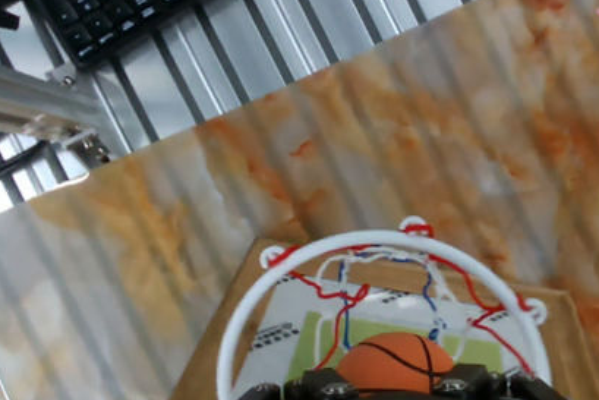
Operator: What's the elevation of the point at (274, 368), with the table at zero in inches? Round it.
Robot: 5 inches
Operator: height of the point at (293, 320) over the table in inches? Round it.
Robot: 3 inches
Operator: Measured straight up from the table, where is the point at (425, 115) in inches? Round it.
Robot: 0 inches
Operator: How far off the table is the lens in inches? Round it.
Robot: 21 inches
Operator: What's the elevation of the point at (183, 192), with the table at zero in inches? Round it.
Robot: 0 inches
